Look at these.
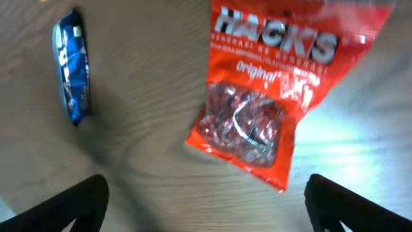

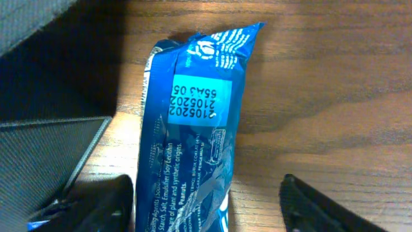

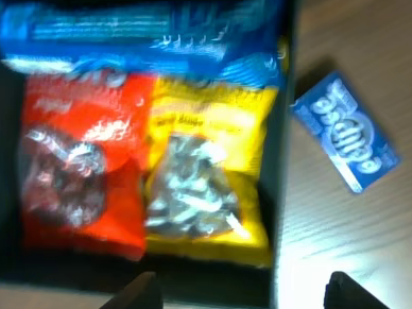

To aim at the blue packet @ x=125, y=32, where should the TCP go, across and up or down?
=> Left by 6.6 cm and up by 6.3 cm.
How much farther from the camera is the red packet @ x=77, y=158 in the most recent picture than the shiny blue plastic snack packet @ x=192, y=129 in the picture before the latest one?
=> 15.3 cm.
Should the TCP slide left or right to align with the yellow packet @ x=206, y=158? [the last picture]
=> Left.
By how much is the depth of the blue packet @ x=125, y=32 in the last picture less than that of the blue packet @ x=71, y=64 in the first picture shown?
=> 6.1 cm.
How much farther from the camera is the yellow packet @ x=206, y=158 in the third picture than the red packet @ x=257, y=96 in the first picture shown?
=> 6.1 cm.
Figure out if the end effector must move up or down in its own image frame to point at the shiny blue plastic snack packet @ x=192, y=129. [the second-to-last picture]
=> Up.
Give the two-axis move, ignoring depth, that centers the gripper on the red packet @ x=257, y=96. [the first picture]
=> Right by 4.2 cm and up by 1.5 cm.
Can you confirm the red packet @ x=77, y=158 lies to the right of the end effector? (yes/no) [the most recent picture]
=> No.
